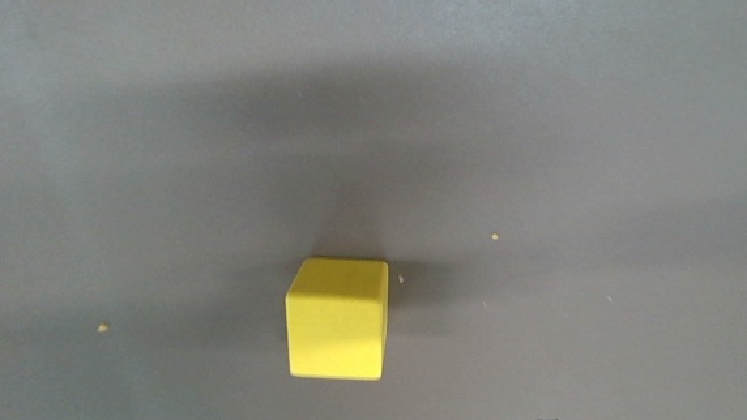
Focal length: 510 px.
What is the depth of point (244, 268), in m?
0.298
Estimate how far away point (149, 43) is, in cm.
25.2
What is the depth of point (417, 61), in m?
0.255
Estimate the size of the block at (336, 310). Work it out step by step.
Actual size ~ 6.6 cm
Edges: (334, 377), (338, 258)
Apparent size = sqrt((338 - 334)**2 + (377 - 258)**2) = 119 px
